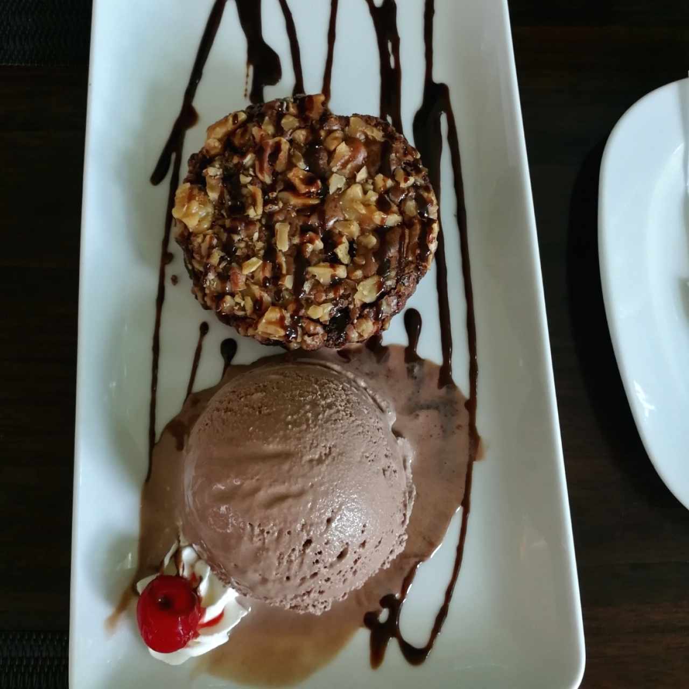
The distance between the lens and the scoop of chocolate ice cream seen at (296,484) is 21.5 centimetres.
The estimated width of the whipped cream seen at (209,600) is 3.2 centimetres.
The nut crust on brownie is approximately 6.9 centimetres in width.
